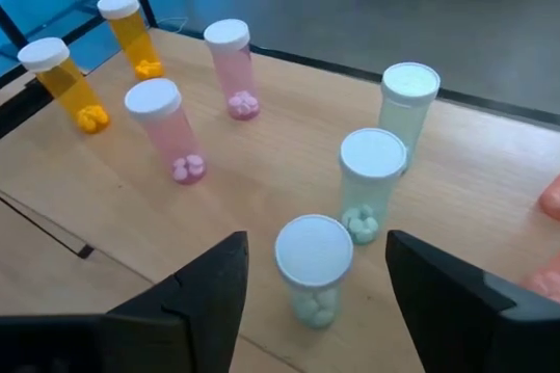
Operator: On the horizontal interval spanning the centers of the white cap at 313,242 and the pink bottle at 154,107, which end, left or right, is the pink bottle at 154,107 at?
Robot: left
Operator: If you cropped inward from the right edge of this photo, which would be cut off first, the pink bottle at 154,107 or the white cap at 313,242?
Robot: the white cap
